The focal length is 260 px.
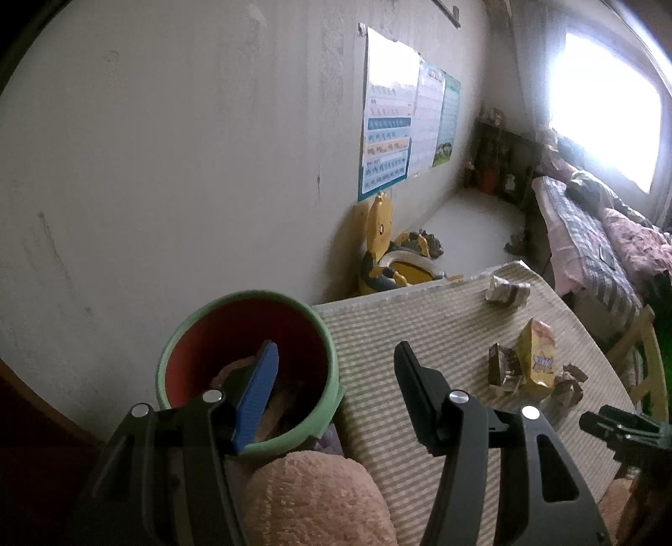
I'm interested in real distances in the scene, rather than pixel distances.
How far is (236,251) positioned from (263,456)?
41.6 cm

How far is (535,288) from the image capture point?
0.45 metres

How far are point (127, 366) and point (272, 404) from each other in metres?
0.32

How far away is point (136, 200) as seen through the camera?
0.962ft

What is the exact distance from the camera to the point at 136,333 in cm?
37.6

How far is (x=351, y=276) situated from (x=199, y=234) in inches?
27.34

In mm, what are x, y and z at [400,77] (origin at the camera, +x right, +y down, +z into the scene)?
(218, -716, 665)

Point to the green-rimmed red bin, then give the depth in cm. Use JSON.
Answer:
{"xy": [210, 336], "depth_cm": 36.9}

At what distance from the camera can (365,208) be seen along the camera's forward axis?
885 mm

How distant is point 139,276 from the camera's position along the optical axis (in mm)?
349

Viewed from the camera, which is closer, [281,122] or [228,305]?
[228,305]

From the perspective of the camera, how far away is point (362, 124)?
65.2cm

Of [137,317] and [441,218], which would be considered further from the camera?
[441,218]

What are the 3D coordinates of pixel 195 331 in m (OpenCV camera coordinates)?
(-0.215, 0.073, 0.345)

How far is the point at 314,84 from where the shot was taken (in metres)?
0.45

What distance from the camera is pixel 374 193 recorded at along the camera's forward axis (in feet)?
2.93

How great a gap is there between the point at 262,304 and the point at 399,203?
0.92 metres

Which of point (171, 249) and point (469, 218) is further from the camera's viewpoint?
point (469, 218)
